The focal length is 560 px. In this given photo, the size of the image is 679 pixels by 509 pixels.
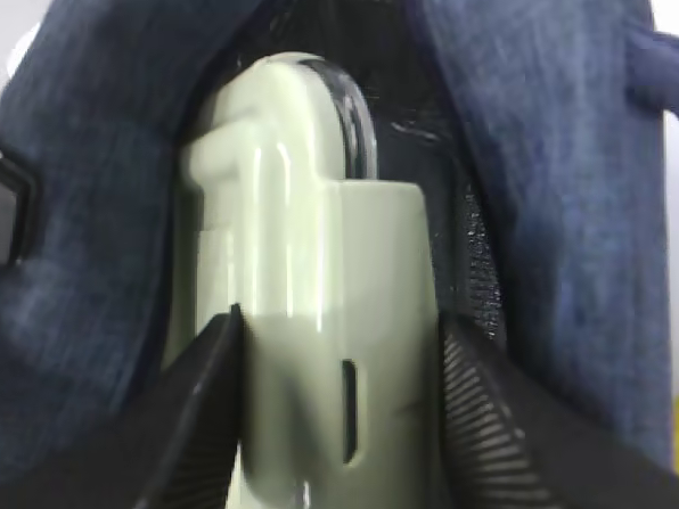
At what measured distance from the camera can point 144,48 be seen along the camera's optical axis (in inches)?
4.76

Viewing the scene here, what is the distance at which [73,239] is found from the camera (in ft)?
0.394

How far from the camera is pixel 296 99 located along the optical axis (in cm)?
10.3

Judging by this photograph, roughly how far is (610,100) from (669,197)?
7.16 inches

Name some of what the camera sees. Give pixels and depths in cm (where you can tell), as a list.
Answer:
- bag wall (548, 147)
- lunch box (310, 285): 9.6 cm

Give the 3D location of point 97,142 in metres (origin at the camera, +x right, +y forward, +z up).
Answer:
(-0.052, 0.120, 0.024)

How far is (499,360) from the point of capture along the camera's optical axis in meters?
0.095

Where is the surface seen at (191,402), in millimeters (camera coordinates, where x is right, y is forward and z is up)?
(-21, 83, -21)

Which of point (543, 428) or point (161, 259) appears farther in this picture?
point (161, 259)

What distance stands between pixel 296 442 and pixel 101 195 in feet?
0.223

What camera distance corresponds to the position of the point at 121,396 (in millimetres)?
131

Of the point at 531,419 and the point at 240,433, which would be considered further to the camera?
the point at 240,433

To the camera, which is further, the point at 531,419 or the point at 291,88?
the point at 291,88

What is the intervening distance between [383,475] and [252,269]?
4.3 centimetres

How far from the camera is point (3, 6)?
0.425 meters

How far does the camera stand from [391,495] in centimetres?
9.6

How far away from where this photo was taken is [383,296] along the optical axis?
0.096m
